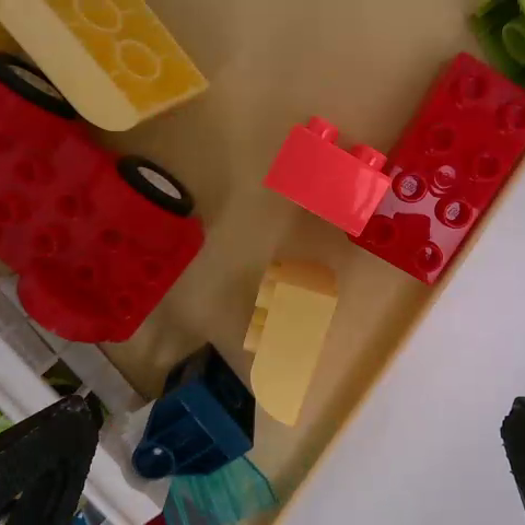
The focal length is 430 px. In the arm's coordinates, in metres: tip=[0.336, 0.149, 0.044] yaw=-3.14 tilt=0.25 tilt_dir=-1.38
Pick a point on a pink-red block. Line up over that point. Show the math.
Pink-red block: at (454, 158)
Going straight down, the gripper lands at: (303, 347)
Offset right in the picture ~ 0.046 m
Offset up in the picture ~ 0.059 m
Picture right, in the arm's axes = (cos(yaw), sin(yaw)) = (cos(-3.14), sin(-3.14)) = (-1.000, -0.002)
Picture up, in the arm's axes = (-sin(yaw), cos(yaw)) = (0.002, -1.000)
Move = offset right * picture right + offset up * picture up = 0.046 * (-1.000, -0.002) + 0.059 * (0.002, -1.000) = (-0.046, -0.059) m
New position = tip + move = (0.336, 0.149) + (-0.046, -0.059) = (0.290, 0.090) m
Length of the move = sqrt((-0.046)**2 + (-0.059)**2) = 0.075 m
Lined up before moving (within 0.02 m)? 0.075 >= 0.02, so no
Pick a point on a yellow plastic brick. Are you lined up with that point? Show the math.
Yellow plastic brick: at (296, 301)
Going straight down, the gripper lands at: (303, 347)
Offset right in the picture ~ -0.002 m
Offset up in the picture ~ 0.016 m
Picture right, in the arm's axes = (cos(yaw), sin(yaw)) = (cos(-3.14), sin(-3.14)) = (-1.000, -0.002)
Picture up, in the arm's axes = (-sin(yaw), cos(yaw)) = (0.002, -1.000)
Move = offset right * picture right + offset up * picture up = -0.002 * (-1.000, -0.002) + 0.016 * (0.002, -1.000) = (0.002, -0.016) m
New position = tip + move = (0.336, 0.149) + (0.002, -0.016) = (0.338, 0.133) m
Length of the move = sqrt(0.002**2 + (-0.016)**2) = 0.016 m
Lined up (within 0.02 m)? 0.016 < 0.02, so yes
